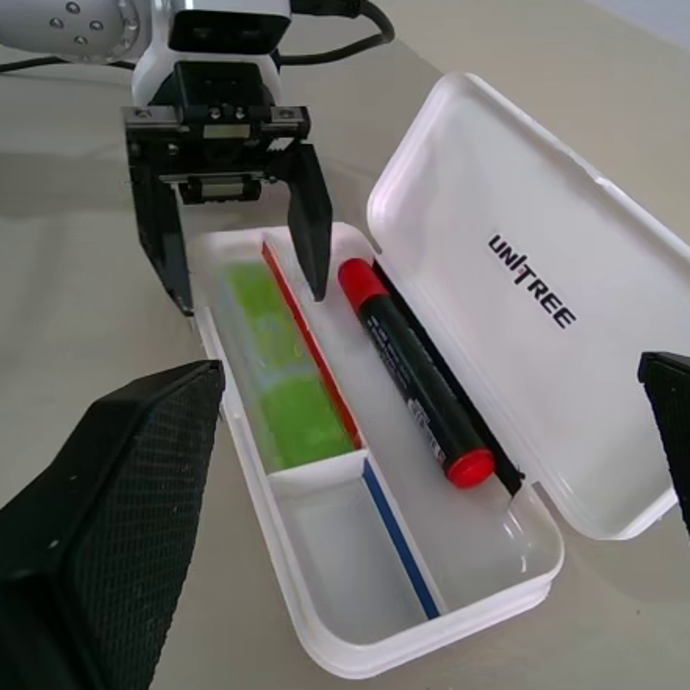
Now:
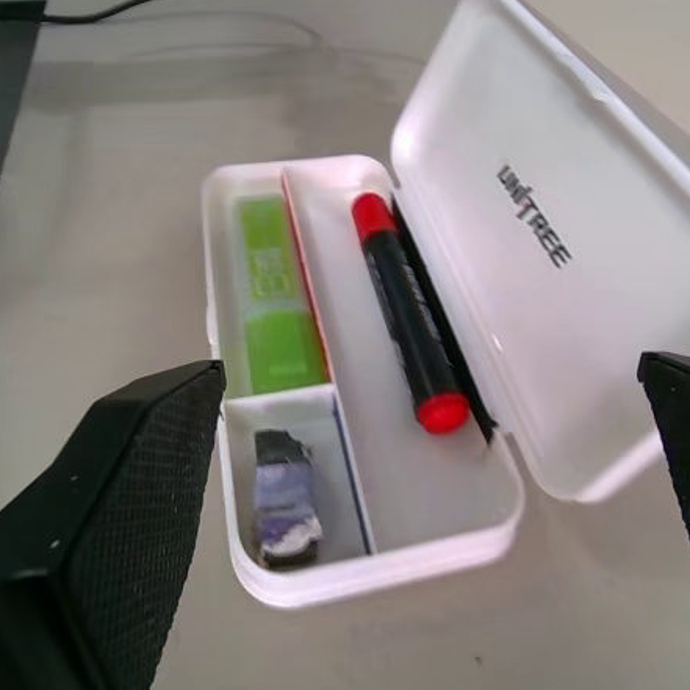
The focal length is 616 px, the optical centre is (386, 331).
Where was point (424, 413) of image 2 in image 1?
[457, 470]
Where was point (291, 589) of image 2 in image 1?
[367, 659]
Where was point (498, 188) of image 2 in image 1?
[490, 256]
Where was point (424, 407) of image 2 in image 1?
[457, 464]
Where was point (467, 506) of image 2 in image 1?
[505, 556]
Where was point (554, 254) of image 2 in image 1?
[558, 316]
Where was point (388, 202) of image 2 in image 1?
[374, 268]
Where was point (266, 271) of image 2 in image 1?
[278, 341]
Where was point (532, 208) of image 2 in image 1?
[530, 275]
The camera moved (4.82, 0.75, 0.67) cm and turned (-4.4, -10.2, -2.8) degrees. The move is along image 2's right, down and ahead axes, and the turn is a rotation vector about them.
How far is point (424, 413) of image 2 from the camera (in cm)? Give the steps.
Same point in image 1: (457, 470)
Lens distortion: small
Corrected for the turn = (457, 470) rotated by (4.4, 10.2, 2.8) degrees = (564, 431)
Shift in x = 564 - 424 = 140 px
Pixels from centre = 564 - 386 = 178 px
Depth = (focal length · move right - pixels from centre · move ahead) / shift = (616 · 4.82 - 178 · 0.67) / 140 = (2969.12 - 119.26) / 140 = 2849.86 / 140 = 20.4 cm
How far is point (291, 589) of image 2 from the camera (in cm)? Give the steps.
Same point in image 1: (367, 659)
Lens distortion: small
Corrected for the turn = (367, 659) rotated by (4.4, 10.2, 2.8) degrees = (461, 604)
Shift in x = 461 - 291 = 170 px
Pixels from centre = 461 - 386 = 75 px
Depth = (focal length · move right - pixels from centre · move ahead) / shift = (616 · 4.82 - 75 · 0.67) / 170 = (2969.12 - 50.25) / 170 = 2918.87 / 170 = 17.2 cm
